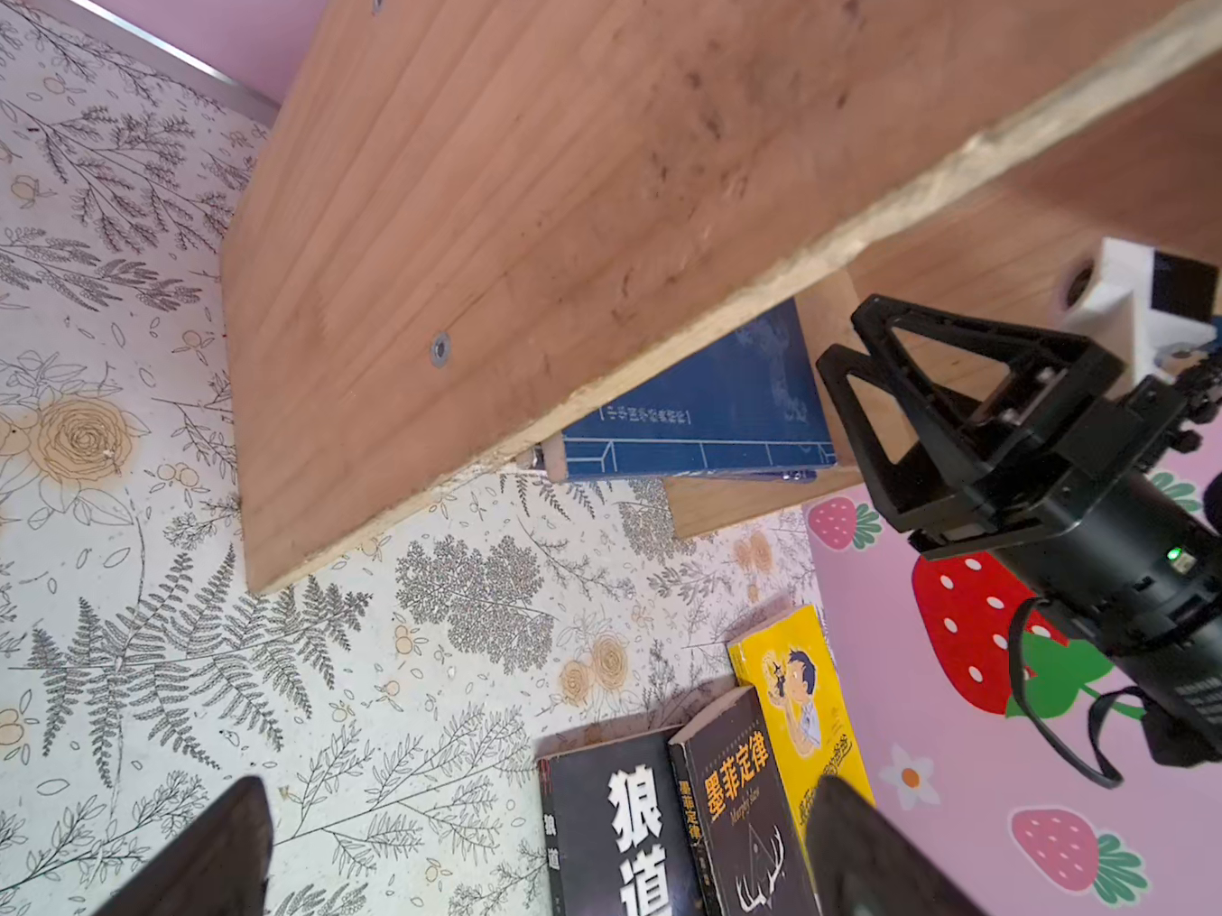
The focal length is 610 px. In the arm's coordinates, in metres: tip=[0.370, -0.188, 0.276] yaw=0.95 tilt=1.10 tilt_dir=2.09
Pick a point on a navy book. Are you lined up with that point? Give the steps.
Navy book: at (722, 418)
Where the gripper would land if it went straight down: (181, 796)
Error right in the image ≈ 0.125 m
Error up in the image ≈ 0.130 m
Image right, in the arm's axes = (cos(yaw), sin(yaw)) = (cos(0.95), sin(0.95)) = (0.582, 0.813)
Image up, in the arm's axes = (-sin(yaw), cos(yaw)) = (-0.813, 0.582)
Move = error right × image right + error up × image up = 0.125 × (0.582, 0.813) + 0.130 × (-0.813, 0.582) = (-0.033, 0.177) m
Goal = tip + move = (0.370, -0.188) + (-0.033, 0.177) = (0.337, -0.011) m
Length of the move = √((-0.033)² + 0.177²) = 0.180 m
Lined up (within 0.02 m)? 0.180 ≥ 0.02, so no
